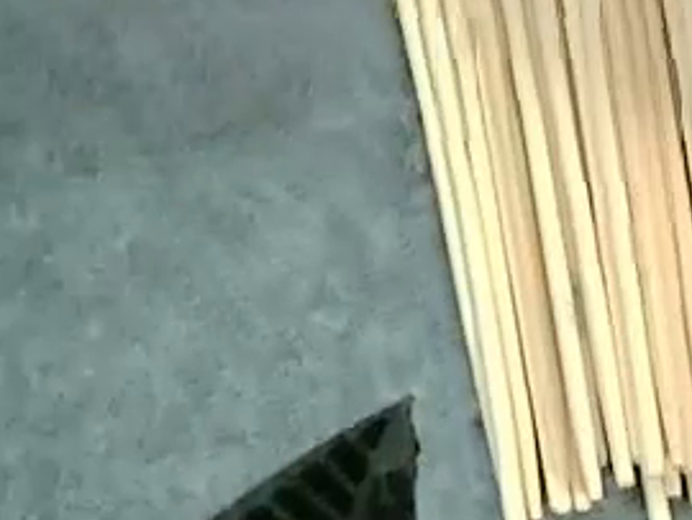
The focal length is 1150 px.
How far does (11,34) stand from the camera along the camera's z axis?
0.319m

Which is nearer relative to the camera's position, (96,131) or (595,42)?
(595,42)

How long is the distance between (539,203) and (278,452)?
94 millimetres

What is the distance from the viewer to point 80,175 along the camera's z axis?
1.035ft

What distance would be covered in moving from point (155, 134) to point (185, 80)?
0.053ft

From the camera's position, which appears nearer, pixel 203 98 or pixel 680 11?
pixel 680 11

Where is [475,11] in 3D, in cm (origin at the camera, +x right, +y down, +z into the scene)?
(3.1, -6.1, 28.0)

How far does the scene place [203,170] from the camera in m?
0.305

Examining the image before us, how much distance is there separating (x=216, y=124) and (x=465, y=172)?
67 millimetres

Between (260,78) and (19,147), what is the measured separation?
70 mm

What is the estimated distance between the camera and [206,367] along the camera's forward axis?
308 mm

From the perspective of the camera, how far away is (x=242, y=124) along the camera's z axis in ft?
0.989

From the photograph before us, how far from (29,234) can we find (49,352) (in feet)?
0.105

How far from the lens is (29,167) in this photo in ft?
1.049

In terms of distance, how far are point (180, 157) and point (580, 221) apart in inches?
4.15

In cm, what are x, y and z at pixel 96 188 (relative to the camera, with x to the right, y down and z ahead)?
(-6.5, -1.9, 31.4)

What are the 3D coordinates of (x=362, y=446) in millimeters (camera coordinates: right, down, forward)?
(2, 20, 125)

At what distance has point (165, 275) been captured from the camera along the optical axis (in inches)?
12.20

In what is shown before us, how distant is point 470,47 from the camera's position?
0.927 ft

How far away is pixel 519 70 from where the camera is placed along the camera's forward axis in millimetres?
278

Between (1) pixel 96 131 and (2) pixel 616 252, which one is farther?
(1) pixel 96 131
